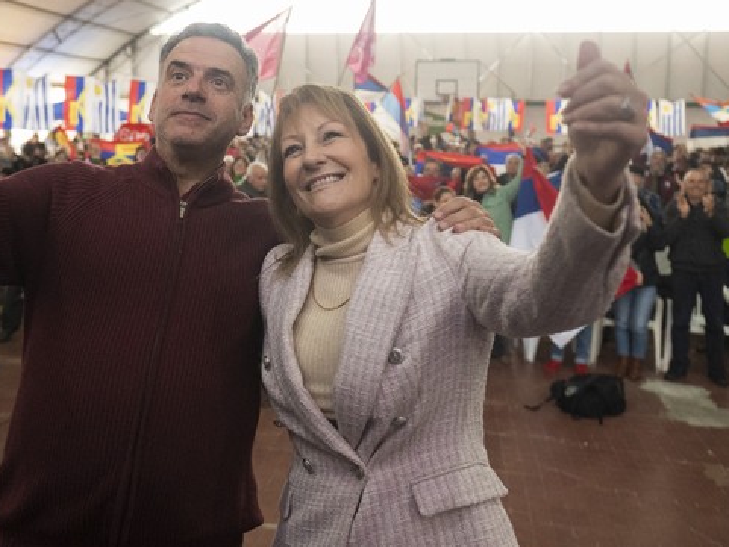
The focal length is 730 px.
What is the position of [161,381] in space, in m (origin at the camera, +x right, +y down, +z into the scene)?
(-0.45, 0.24, 1.62)

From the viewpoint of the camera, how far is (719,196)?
7715 millimetres

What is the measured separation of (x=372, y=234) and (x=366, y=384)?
39 cm

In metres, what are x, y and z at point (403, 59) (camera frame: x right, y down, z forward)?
(1.61, -8.76, 29.77)

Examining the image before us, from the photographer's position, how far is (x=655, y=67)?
95.2 ft

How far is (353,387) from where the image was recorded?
1482 millimetres

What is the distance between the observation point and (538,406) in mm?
6388

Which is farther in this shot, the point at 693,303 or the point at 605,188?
the point at 693,303

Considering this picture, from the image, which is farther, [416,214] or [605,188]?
[416,214]

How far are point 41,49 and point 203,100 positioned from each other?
96.3 ft

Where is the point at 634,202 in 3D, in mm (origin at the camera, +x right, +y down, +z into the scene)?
(442, -117, 1207)

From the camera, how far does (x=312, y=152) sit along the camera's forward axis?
5.63ft

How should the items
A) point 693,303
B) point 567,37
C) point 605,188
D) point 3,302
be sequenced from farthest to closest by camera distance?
point 567,37 > point 3,302 > point 693,303 > point 605,188

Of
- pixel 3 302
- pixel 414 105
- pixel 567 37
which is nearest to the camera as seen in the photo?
pixel 3 302

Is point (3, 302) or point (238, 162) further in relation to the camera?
point (238, 162)

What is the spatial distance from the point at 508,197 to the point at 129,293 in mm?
6247

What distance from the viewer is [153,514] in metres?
1.62

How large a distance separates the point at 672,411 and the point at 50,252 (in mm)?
5915

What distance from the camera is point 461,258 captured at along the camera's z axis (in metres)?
1.54

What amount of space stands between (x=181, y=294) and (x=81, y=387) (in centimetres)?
30

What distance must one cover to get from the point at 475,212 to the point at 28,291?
1.12m

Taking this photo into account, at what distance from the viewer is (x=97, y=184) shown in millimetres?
1805

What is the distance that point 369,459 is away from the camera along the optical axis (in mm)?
1543
